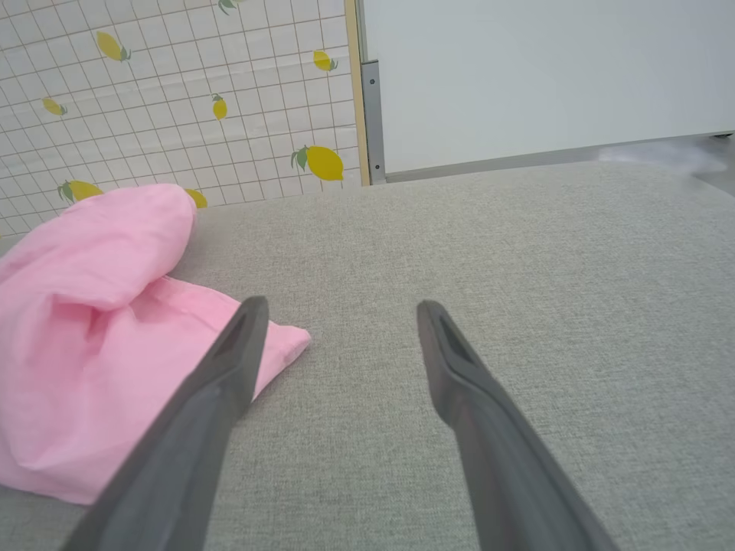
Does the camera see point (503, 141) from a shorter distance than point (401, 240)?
no
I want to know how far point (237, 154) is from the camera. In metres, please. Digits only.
0.832
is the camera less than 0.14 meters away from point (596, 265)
no
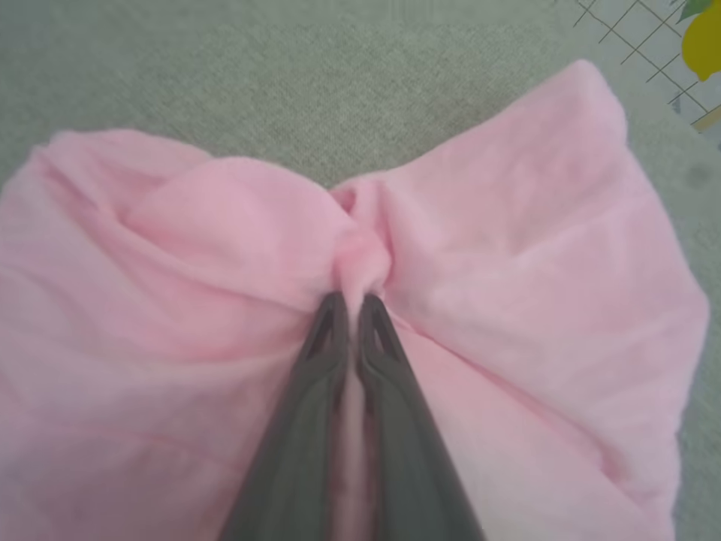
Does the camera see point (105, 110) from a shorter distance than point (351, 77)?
yes
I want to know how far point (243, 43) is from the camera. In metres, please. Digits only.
0.136
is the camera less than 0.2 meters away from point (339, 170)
yes
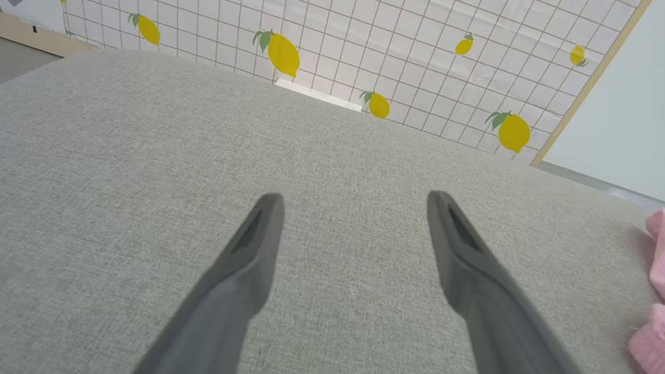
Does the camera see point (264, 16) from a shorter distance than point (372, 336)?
no
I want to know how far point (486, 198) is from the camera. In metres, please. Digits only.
0.300
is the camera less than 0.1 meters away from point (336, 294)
no
